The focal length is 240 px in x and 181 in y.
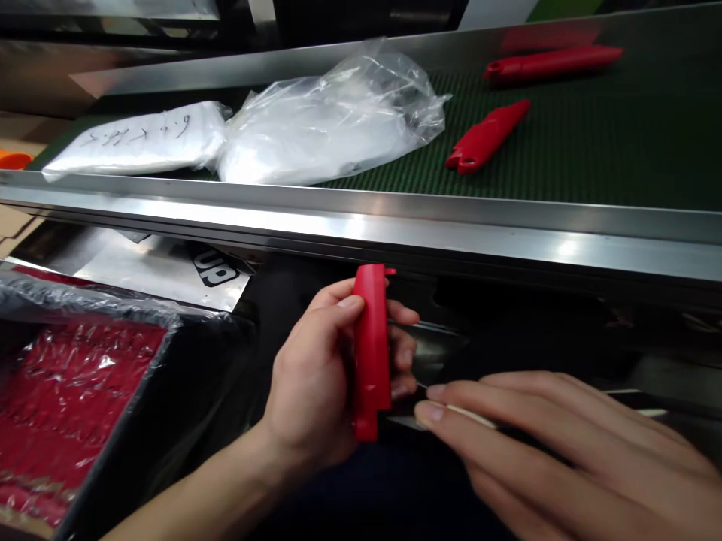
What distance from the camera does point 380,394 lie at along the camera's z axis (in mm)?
129

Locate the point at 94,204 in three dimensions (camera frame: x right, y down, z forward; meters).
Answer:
(-0.351, -0.117, 0.266)

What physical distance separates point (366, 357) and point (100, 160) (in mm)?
421

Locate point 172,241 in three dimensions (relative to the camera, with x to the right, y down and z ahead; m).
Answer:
(-0.447, -0.092, 0.509)

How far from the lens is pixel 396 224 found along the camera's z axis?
0.760 feet

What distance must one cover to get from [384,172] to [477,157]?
3.42 inches

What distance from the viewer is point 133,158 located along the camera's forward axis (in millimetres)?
260

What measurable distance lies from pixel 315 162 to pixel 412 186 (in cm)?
11.2

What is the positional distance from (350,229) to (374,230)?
2.3 cm

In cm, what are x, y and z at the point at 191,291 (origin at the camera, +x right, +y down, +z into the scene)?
(-36.6, 6.0, 46.6)

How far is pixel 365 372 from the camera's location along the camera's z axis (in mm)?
135

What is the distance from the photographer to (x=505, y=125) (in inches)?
10.04

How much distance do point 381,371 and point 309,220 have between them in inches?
7.55

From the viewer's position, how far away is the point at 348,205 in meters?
0.233

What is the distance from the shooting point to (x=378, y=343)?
0.138 m

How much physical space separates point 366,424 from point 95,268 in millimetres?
738

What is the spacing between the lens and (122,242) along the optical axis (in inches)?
20.07

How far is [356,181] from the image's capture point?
0.270 m
